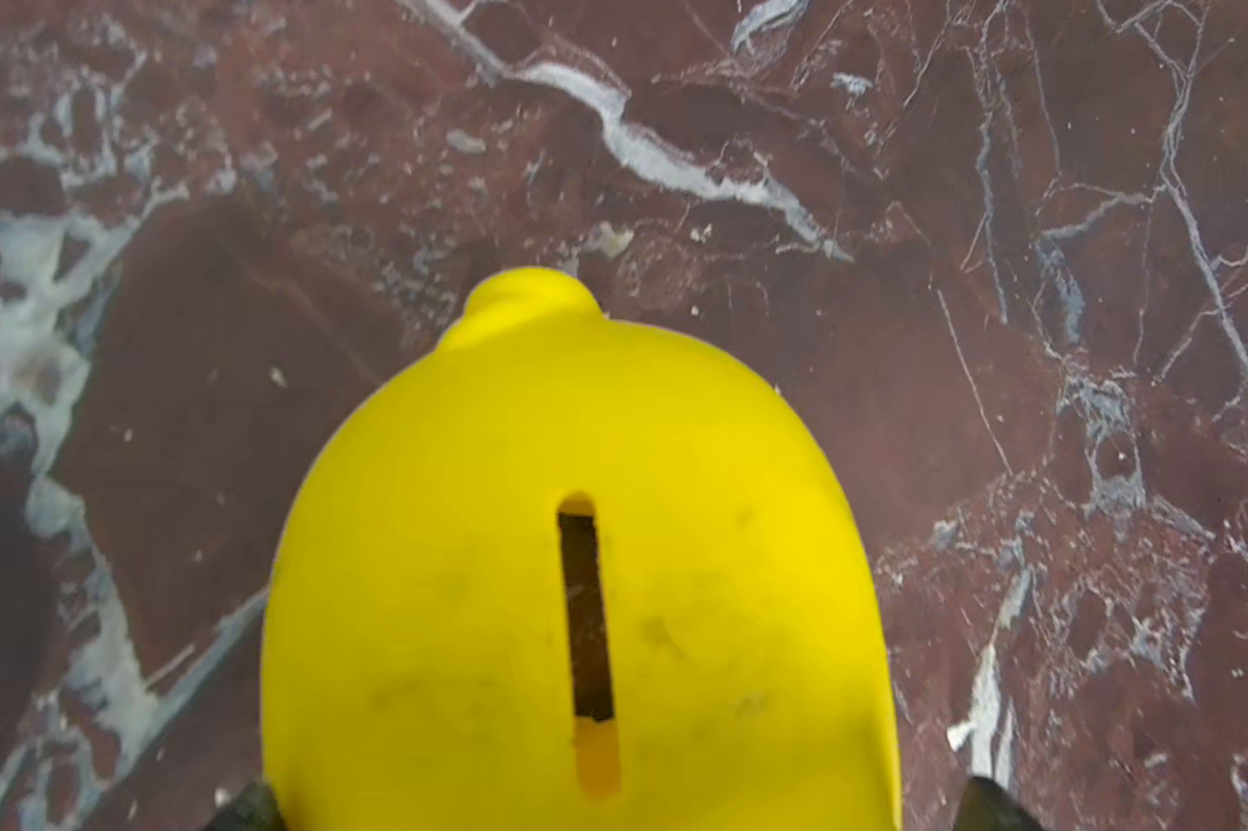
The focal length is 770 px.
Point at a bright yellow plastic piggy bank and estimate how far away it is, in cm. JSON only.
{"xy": [583, 766], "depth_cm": 8.6}
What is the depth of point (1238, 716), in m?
0.267
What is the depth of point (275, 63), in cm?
19.5
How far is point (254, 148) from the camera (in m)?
0.189
